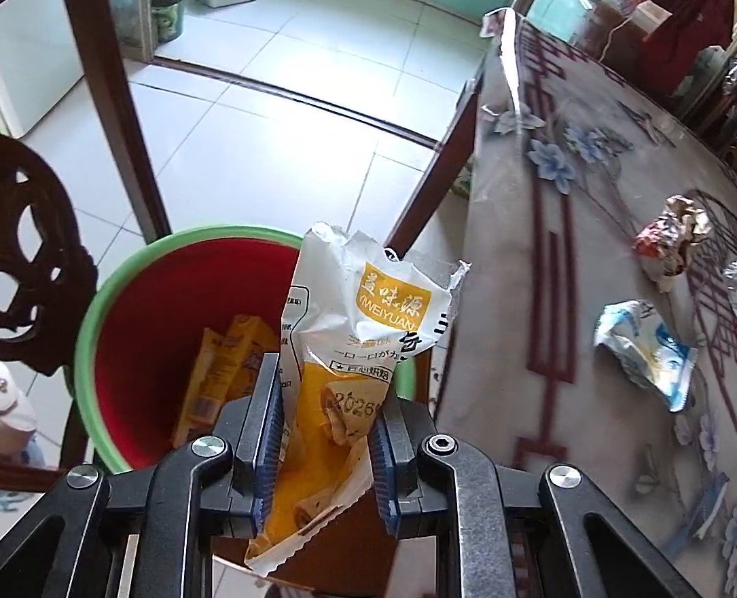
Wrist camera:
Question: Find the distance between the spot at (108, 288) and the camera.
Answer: 26.3 cm.

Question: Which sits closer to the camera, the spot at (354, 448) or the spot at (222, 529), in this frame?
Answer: The spot at (222, 529).

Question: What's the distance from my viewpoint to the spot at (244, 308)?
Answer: 42.3 cm.

